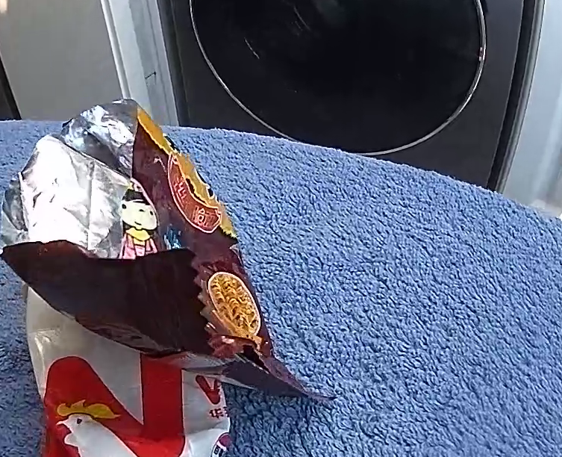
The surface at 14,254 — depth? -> Approx. 9.2 cm
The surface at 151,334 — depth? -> Approx. 10.3 cm
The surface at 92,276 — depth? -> Approx. 9.6 cm
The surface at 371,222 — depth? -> Approx. 21.1 cm
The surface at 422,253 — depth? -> Approx. 19.4 cm
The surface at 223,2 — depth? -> Approx. 72.7 cm
